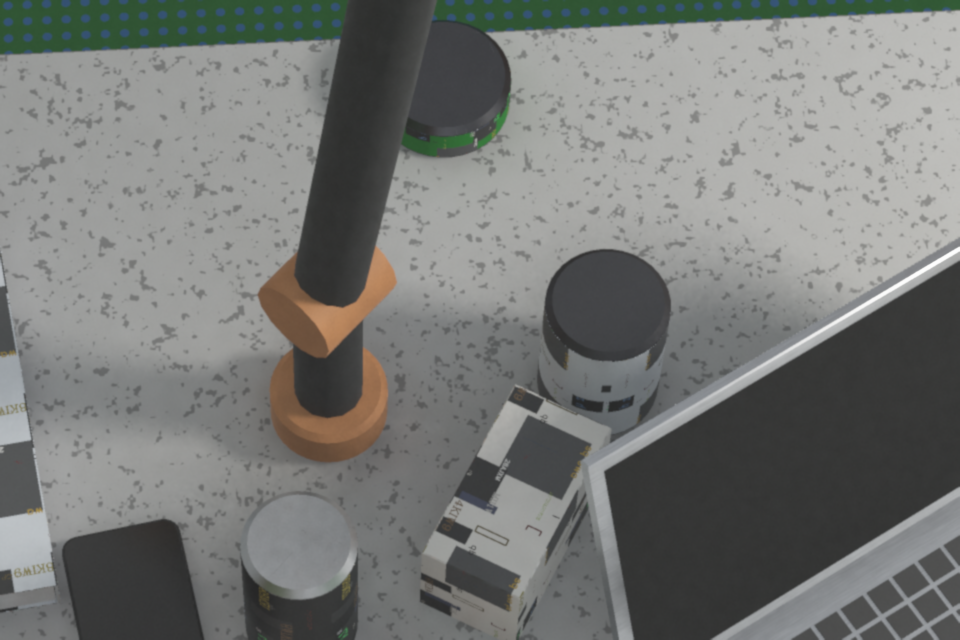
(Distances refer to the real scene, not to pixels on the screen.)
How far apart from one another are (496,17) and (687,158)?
3.662 feet

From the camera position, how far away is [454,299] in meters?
2.236

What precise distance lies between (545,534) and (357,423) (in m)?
0.146

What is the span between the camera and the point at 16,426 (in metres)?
2.158

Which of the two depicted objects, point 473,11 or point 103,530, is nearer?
point 103,530

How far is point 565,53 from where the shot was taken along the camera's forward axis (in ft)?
7.609

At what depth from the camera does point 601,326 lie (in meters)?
2.107

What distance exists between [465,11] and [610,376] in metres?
1.308

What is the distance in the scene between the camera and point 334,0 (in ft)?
11.107

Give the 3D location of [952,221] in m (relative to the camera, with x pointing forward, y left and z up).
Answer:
(2.272, -0.296, 0.062)

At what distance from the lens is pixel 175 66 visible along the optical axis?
2306 mm

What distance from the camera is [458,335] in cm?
222.5

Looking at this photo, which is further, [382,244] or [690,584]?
[382,244]

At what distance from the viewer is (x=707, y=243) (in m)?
2.259

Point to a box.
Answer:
[511, 516]

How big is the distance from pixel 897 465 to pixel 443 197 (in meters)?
0.348

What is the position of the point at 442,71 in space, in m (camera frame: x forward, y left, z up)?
(2.270, 0.023, 0.156)

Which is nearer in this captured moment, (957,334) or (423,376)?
(957,334)
